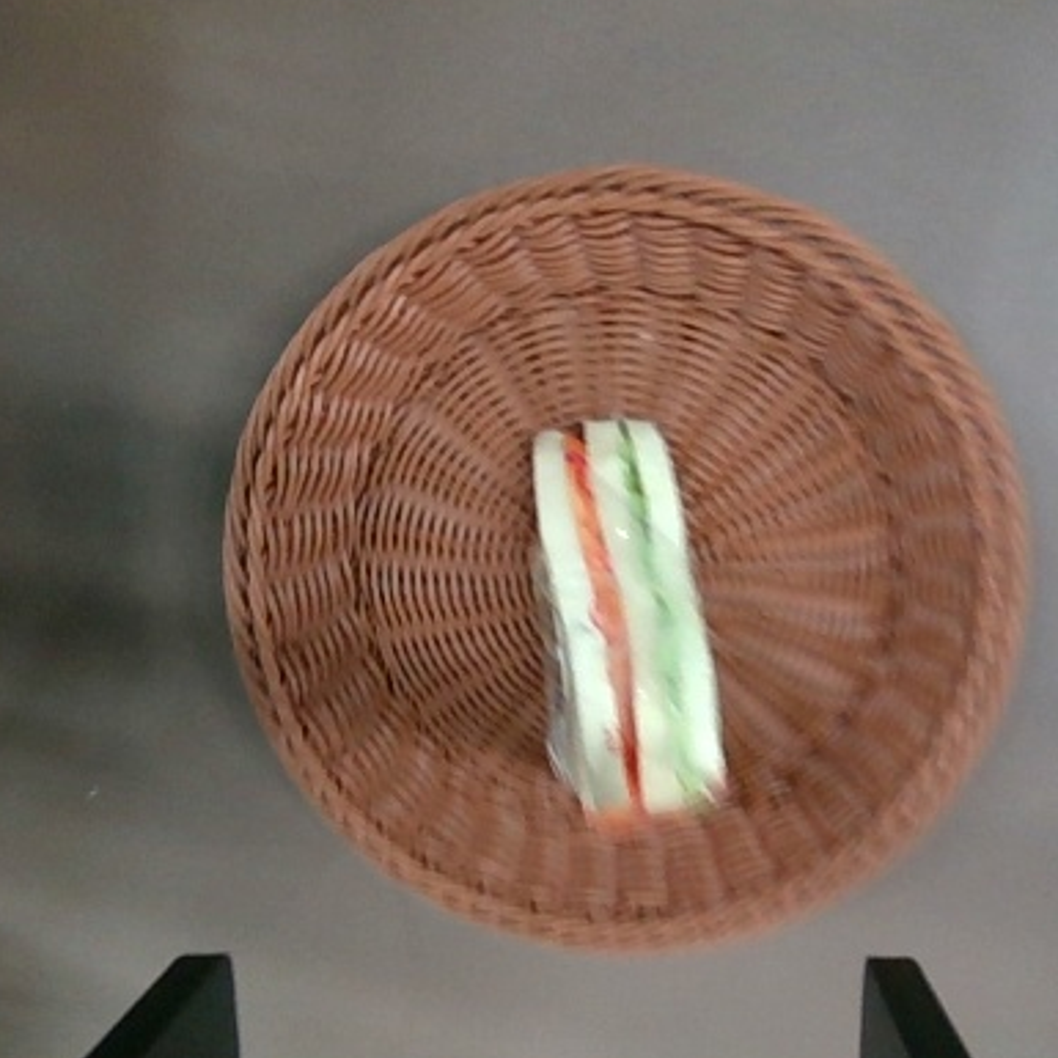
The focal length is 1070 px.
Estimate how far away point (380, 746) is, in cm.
44.0
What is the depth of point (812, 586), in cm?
43.2
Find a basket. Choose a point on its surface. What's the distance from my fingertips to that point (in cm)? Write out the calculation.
Where the fingertips would meet: at (557, 971), depth ≈ 16.3 cm
Basket: at (850, 452), depth ≈ 41.9 cm
Forward = object depth - fingertip depth = 41.9 - 16.3 = 25.6 cm
Right of the fingertips ≈ 9.6 cm
Down from the fingertips ≈ -12.2 cm
Total distance = √(forward² + right² + down²) = √(25.6² + 9.6² + (-12.2)²) = 29.9 cm
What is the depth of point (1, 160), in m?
0.409
